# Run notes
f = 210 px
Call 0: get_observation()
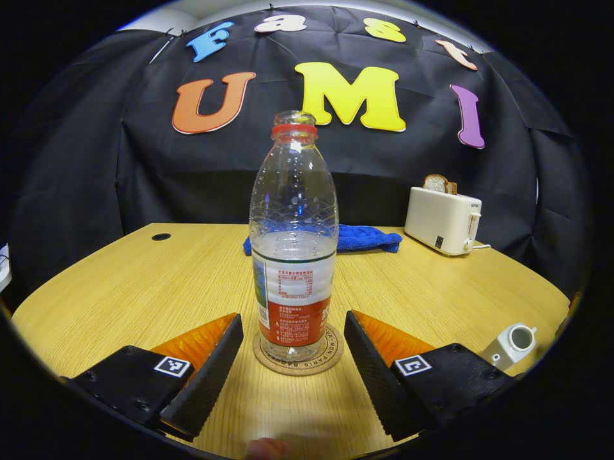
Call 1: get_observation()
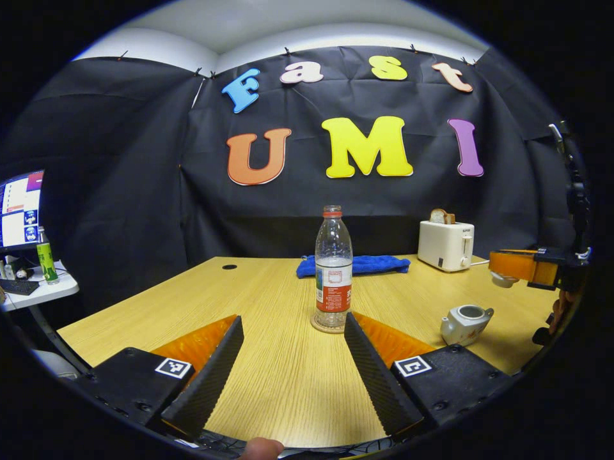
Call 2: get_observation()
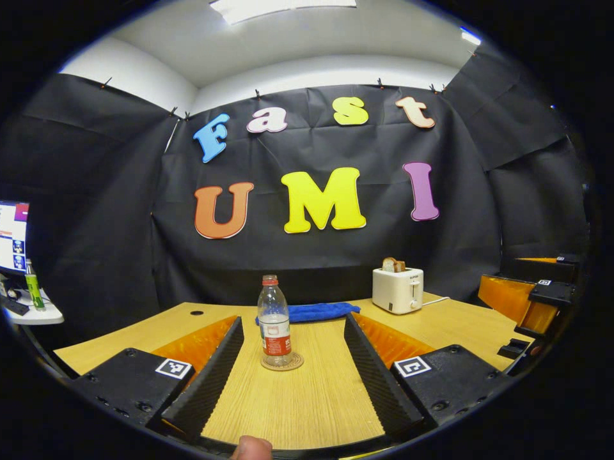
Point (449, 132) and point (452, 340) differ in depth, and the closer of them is point (452, 340).
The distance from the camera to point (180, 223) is eighty-two centimetres.
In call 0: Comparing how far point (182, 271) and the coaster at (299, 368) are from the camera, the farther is point (182, 271).
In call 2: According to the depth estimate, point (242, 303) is seventy-five centimetres from the camera.
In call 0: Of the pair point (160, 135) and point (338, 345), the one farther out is point (160, 135).
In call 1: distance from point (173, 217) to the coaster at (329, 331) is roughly eighty-three centimetres
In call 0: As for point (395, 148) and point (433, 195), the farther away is point (395, 148).
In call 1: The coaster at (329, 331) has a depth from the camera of twenty-eight centimetres.
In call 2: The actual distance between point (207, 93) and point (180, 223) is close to one hundred thirty-eight centimetres.
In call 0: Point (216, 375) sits seven centimetres from the camera.
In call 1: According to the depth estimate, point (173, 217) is seventy-seven centimetres from the camera.
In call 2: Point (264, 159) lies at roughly eighty-nine centimetres from the camera.
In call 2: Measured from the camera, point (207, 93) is one hundred twenty-one centimetres away.
